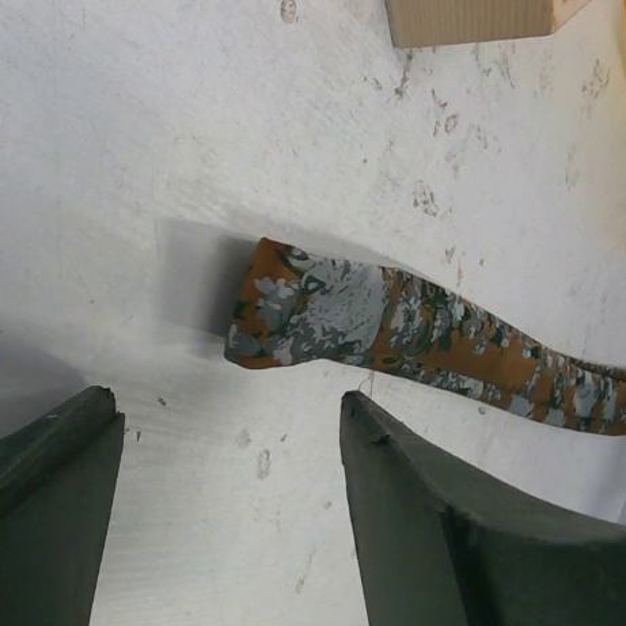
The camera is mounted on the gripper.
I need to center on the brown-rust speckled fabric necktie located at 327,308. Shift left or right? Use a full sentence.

The brown-rust speckled fabric necktie located at 327,308 lies to the gripper's right.

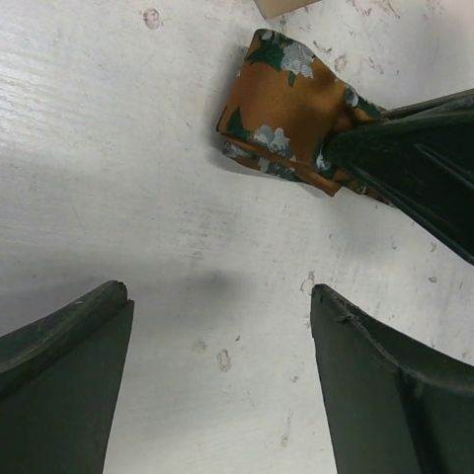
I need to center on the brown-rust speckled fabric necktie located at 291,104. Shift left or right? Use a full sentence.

The brown-rust speckled fabric necktie located at 291,104 lies to the gripper's right.

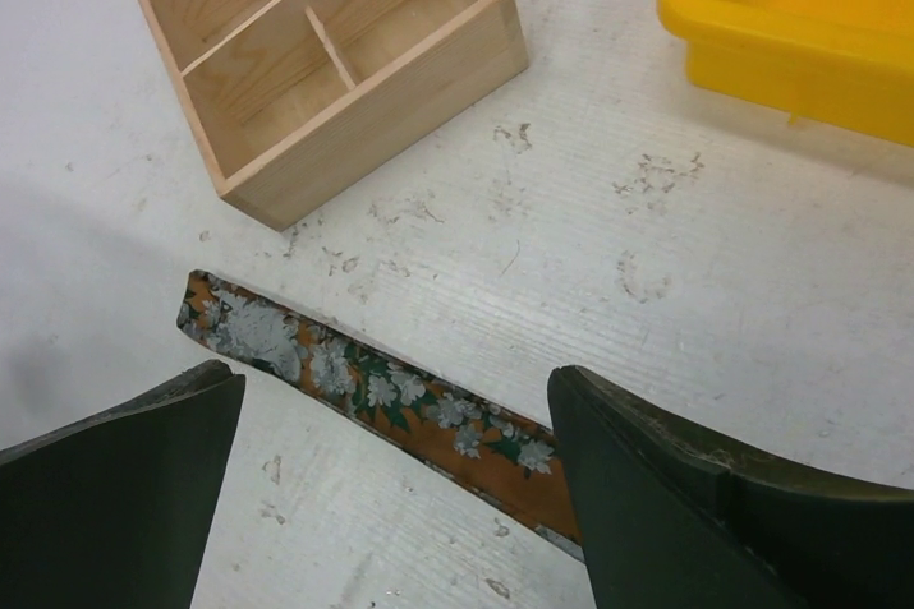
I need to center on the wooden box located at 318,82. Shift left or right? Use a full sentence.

The wooden box located at 318,82 lies to the gripper's left.

